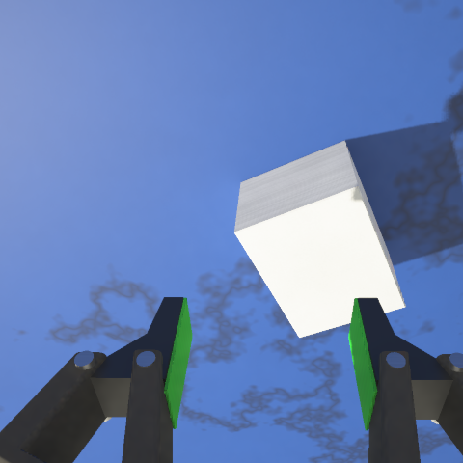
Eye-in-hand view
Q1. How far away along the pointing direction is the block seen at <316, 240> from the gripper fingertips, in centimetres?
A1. approx. 5.8 centimetres

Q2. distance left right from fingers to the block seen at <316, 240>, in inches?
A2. 0.8 inches to the right

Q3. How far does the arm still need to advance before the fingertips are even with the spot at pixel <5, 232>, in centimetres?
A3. approx. 10.3 centimetres

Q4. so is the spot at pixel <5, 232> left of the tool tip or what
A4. yep

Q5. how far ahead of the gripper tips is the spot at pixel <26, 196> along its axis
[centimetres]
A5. approx. 10.3 centimetres

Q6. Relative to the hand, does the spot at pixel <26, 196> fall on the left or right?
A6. left

